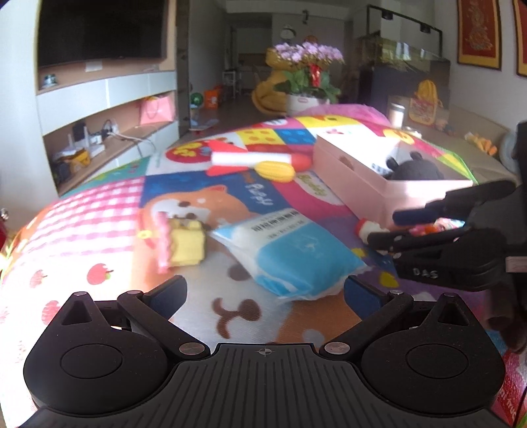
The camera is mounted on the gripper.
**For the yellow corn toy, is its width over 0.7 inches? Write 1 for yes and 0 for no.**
1

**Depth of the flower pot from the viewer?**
48.9 inches.

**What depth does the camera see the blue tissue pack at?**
7.2 inches.

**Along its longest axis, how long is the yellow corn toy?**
2.6 inches.

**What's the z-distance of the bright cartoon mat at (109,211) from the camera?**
11.3 inches.

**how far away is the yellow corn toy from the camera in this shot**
14.6 inches.

